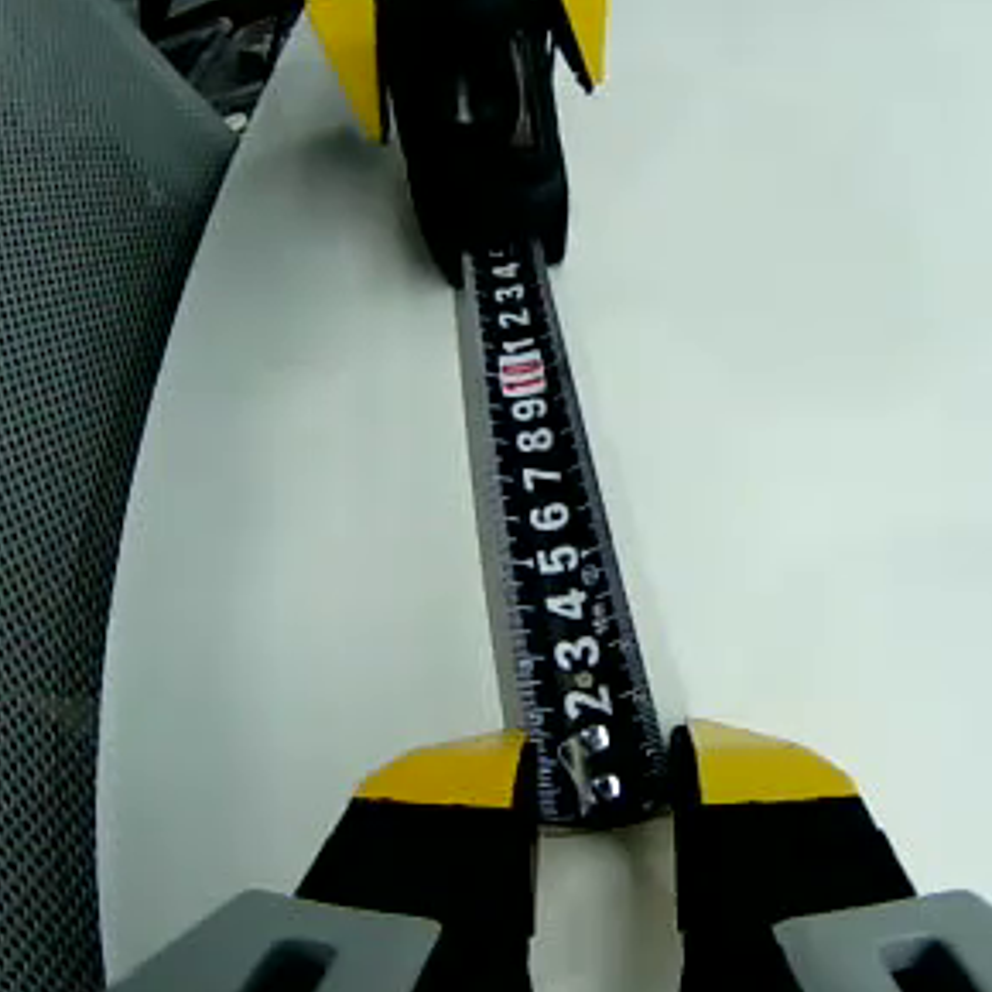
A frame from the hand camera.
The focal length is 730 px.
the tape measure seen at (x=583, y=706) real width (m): 0.026
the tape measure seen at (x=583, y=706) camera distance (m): 0.123
